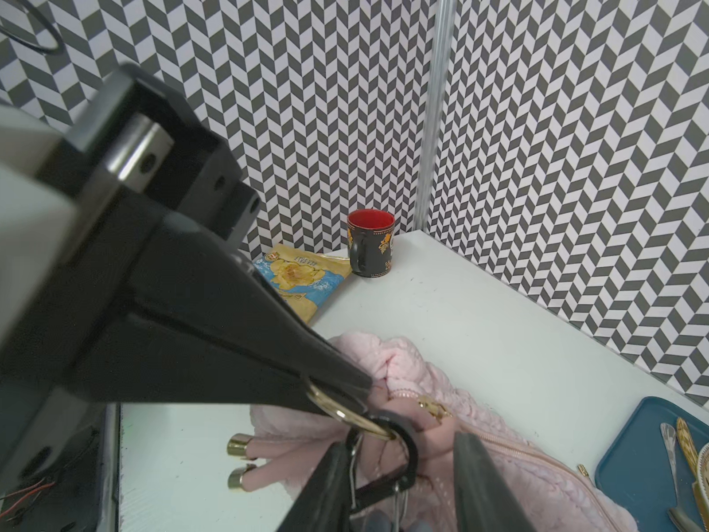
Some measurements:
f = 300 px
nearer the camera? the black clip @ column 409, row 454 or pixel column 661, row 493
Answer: The black clip @ column 409, row 454.
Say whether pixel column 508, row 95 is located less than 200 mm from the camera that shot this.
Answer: No.
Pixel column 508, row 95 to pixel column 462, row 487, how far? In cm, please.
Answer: 65.9 cm.
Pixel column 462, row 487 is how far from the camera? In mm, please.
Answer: 65 mm.
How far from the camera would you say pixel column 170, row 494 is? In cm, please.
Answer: 31.2 cm.
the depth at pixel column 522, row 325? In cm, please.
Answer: 54.3 cm.
